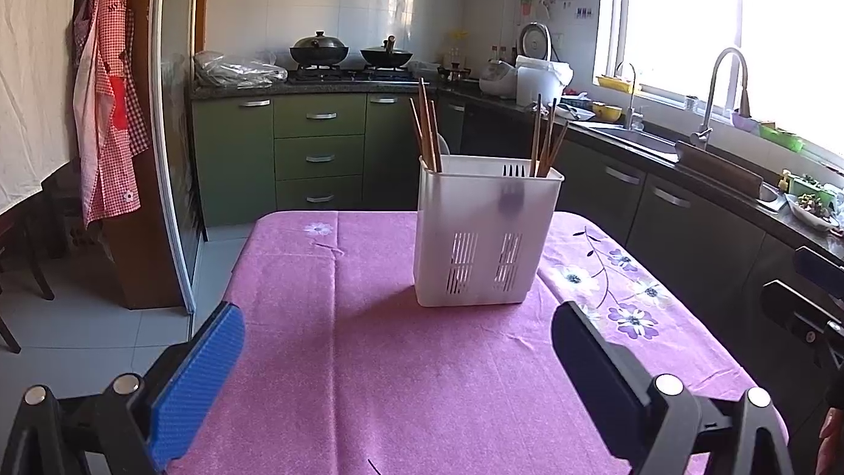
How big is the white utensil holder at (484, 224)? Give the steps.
Real size ≈ 16.4 cm
Edges: (482, 304), (493, 158)
Size in pixels = √((493 - 482)² + (304 - 158)²) = 146 px
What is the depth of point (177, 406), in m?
0.07
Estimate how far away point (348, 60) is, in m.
2.23
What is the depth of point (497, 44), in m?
2.12
